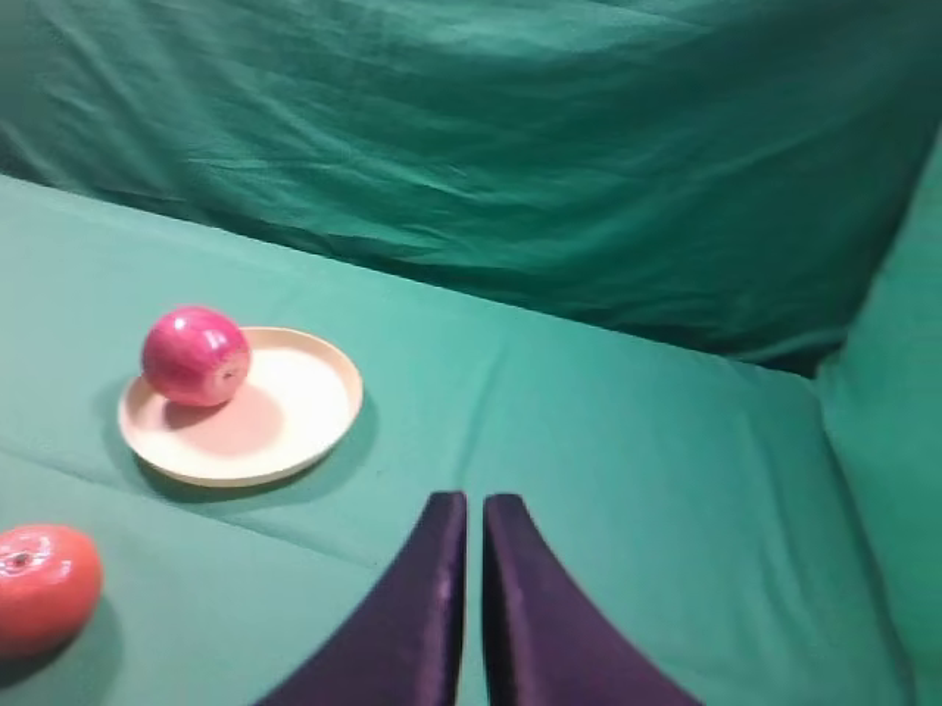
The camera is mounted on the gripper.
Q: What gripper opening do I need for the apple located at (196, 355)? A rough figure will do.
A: 0.08 metres.
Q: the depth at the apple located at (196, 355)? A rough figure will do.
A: 0.56 metres.
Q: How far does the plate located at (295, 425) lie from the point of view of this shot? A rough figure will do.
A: 0.60 metres.
